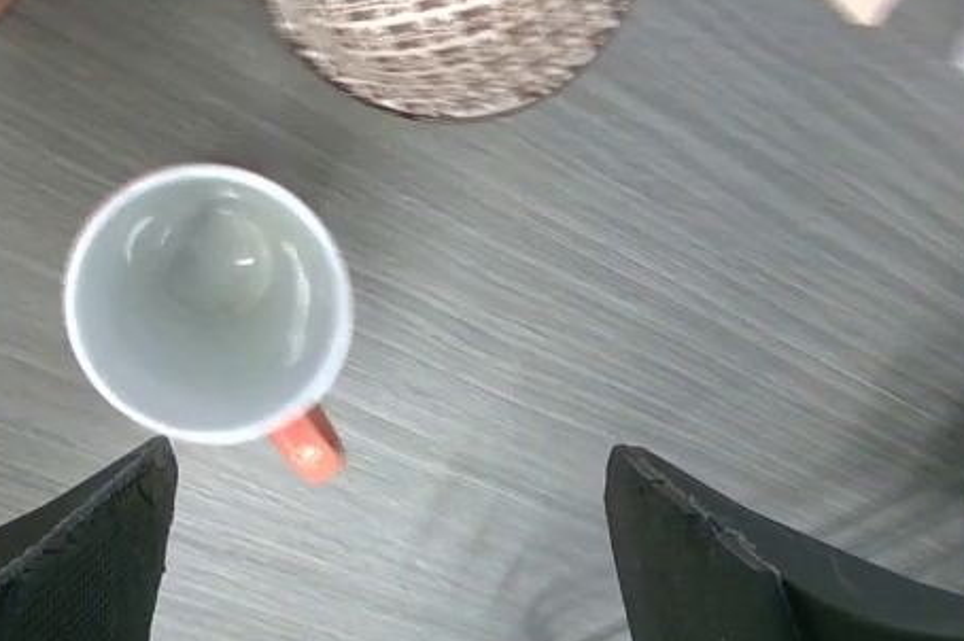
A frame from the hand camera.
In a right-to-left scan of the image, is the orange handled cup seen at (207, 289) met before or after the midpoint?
after

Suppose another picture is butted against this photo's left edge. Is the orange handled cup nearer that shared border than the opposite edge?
yes

